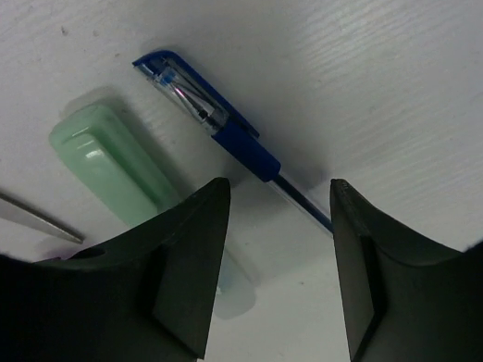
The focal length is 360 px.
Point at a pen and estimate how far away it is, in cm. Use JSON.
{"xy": [170, 74], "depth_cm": 12.1}
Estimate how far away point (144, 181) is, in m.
0.13
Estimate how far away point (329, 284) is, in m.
0.19
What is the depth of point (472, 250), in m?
0.04
